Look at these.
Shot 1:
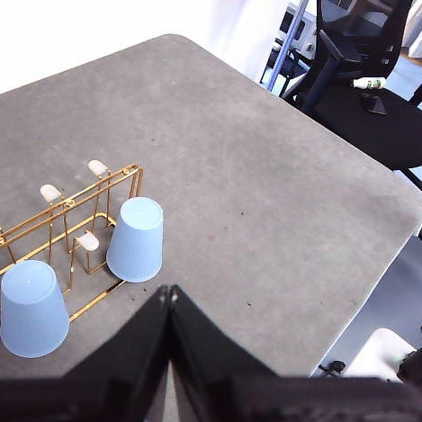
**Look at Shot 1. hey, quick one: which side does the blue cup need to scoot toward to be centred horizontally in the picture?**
Right.

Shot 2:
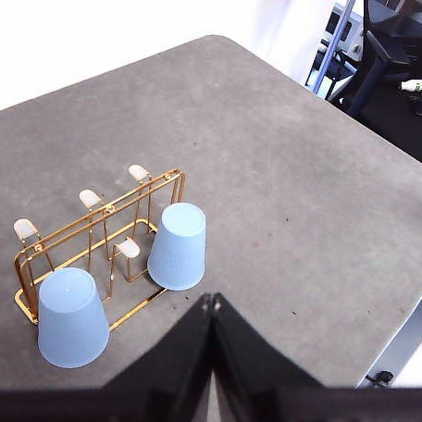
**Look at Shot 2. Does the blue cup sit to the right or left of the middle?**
Left.

